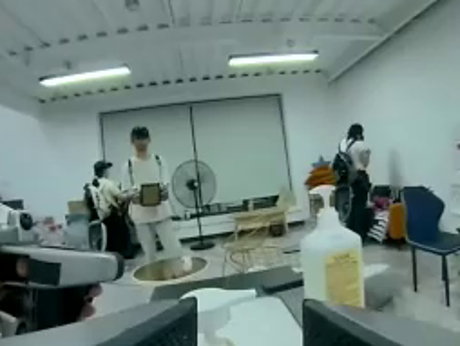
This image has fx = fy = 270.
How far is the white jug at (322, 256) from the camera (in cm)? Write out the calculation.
Real size ≈ 11.1 cm
Opposite edges: (299, 256), (363, 256)
Apparent size = 363 − 299 = 64 px
Distance from the camera = focal length × real size ÷ apparent size = 270 × 11.1 ÷ 64 = 46.8 cm
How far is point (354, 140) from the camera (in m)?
3.566
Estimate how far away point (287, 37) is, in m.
3.378
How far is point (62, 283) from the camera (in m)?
0.188
